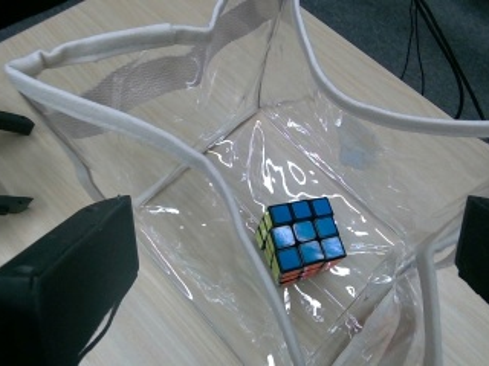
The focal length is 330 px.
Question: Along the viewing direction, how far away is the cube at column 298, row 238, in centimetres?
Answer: Approx. 26.7 cm.

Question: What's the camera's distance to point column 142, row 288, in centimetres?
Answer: Approx. 31.0 cm.

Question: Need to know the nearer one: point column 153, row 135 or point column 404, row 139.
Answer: Point column 153, row 135.

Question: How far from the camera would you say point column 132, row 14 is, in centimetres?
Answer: Approx. 44.9 cm.

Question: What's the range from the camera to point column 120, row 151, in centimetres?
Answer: Approx. 36.7 cm.

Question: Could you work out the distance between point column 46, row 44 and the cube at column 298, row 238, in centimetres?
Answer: Approx. 39.4 cm.

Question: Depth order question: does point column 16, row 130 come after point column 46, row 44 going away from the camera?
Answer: No.

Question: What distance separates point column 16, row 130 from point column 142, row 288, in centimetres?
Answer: Approx. 21.9 cm.

